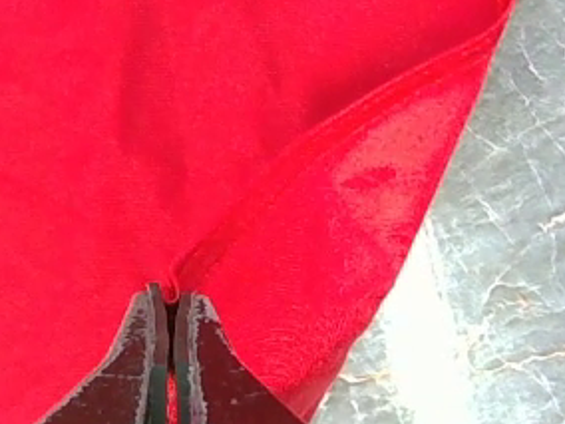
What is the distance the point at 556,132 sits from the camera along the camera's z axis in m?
0.240

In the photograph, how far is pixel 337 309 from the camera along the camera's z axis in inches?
9.03

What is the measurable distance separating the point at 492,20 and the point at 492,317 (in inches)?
3.49

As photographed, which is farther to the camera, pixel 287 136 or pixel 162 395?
pixel 287 136

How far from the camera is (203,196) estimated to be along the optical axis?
0.244 m

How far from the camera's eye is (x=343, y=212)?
22.8 centimetres

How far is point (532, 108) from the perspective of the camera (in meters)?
0.240

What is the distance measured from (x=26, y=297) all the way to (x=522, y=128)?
163 millimetres

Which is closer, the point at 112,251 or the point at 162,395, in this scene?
the point at 162,395

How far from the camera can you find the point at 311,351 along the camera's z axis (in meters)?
0.231

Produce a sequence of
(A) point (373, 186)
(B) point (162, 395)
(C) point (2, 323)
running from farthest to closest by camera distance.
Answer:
(C) point (2, 323), (A) point (373, 186), (B) point (162, 395)

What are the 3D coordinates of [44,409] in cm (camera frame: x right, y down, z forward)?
(-7.9, 6.5, 25.1)

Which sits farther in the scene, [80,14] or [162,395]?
[80,14]

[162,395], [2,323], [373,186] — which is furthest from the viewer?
[2,323]

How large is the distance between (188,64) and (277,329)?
0.086 metres

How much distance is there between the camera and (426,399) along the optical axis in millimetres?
247

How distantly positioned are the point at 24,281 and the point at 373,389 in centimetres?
11.6

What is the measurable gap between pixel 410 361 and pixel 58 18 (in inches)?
6.07

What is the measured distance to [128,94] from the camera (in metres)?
0.243

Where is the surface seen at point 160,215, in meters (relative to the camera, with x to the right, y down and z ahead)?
(-0.039, 0.001, 0.245)

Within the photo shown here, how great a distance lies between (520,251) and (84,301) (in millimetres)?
136

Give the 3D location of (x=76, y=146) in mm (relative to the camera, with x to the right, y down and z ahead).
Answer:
(-66, -21, 244)

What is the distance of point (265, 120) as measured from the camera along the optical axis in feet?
0.794
